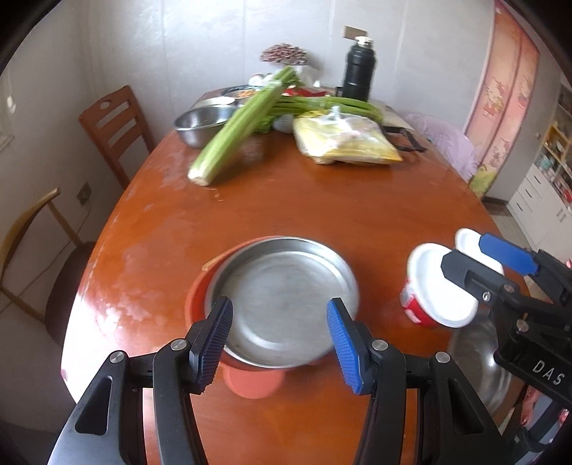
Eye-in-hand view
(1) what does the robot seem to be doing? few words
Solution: reaching for the round metal dish
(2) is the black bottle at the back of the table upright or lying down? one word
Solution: upright
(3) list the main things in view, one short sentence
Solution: A wooden table holds metal bowls or pans, a long green vegetable, a yellow and white bag, white and red cups and a black bottle, with chairs and robot grippers around it.
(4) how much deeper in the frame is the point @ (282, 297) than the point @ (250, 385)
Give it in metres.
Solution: 0.06 meters
